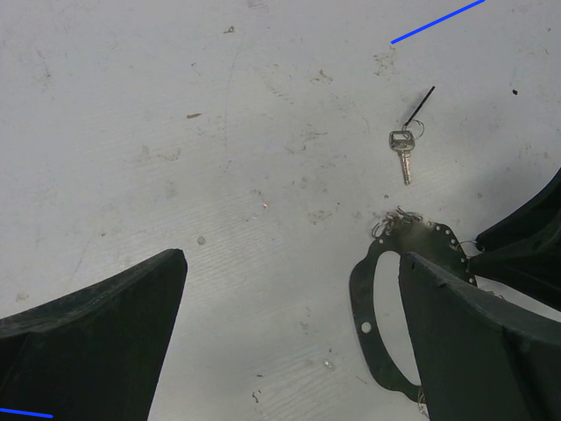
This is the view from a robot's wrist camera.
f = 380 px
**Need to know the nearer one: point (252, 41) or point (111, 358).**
Point (111, 358).

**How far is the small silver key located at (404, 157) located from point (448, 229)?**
About 7.8 cm.

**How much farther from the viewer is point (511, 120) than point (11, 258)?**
About 7.2 cm.

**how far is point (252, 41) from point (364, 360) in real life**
About 30.2 cm.

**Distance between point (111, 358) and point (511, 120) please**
About 41.1 cm.

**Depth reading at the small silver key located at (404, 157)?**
About 34.9 cm.

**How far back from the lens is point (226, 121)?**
About 33.9 cm.

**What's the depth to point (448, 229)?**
About 33.9 cm.

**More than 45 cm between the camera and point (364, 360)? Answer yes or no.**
No.

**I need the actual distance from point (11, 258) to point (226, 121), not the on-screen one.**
About 19.9 cm.

